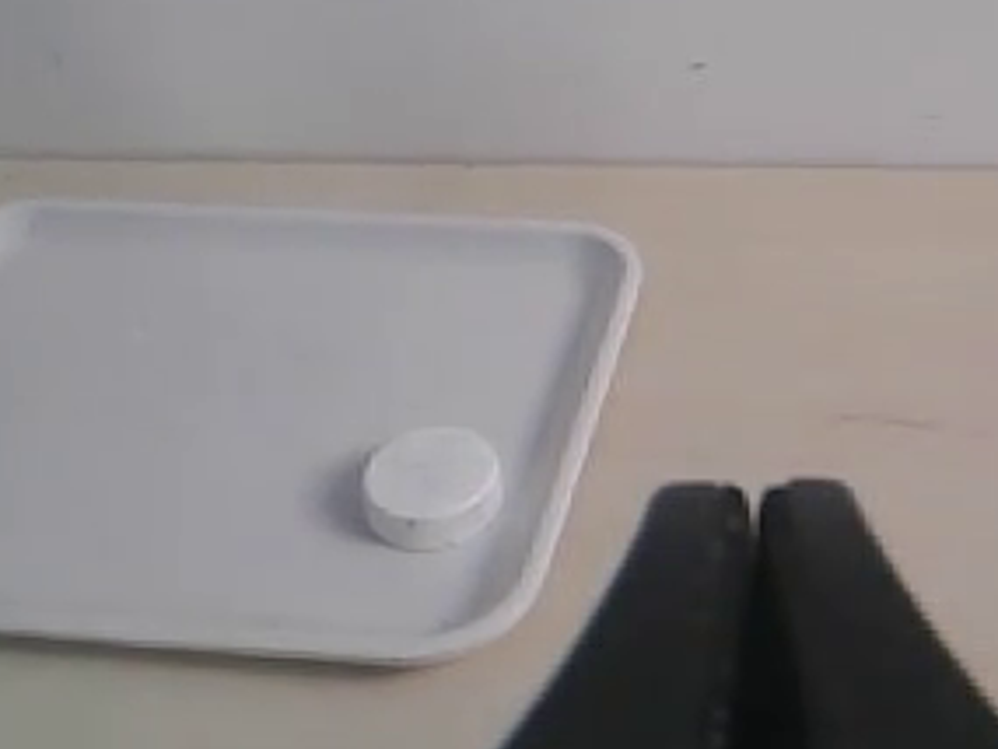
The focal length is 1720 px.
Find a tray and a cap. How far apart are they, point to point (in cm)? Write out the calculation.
Tray: at (78, 379), depth ≈ 57.3 cm
Cap: at (435, 488), depth ≈ 50.3 cm
Difference across the image ≈ 13.1 cm
Depth difference = 57.3 − 50.3 = 7.0 cm
Total distance = √(difference across the image² + depth difference²) = √(13.1² + 7.0²) = 14.9 cm
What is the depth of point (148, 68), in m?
0.67
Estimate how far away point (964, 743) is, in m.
0.08
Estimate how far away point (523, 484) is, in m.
0.52
